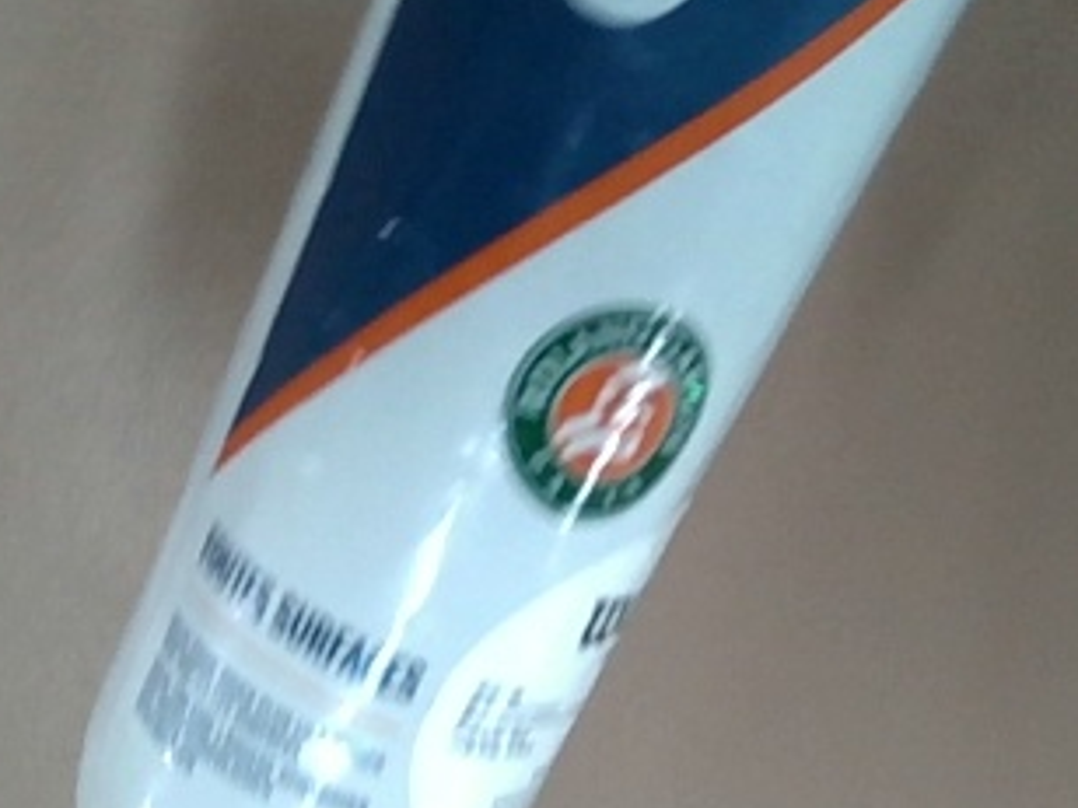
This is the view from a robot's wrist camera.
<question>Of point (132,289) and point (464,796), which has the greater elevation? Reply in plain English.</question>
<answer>It's point (464,796).</answer>
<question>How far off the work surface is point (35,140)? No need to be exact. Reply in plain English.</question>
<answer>Its height is 0 mm.</answer>
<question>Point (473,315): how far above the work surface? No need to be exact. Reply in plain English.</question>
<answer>Its height is 72 mm.</answer>
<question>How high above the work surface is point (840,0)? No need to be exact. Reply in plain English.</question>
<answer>Its height is 73 mm.</answer>
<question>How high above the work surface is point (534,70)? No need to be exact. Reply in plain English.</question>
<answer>It's 71 mm up.</answer>
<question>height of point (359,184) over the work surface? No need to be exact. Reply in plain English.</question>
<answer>It's 61 mm up.</answer>
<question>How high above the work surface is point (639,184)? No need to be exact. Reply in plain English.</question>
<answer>Its height is 74 mm.</answer>
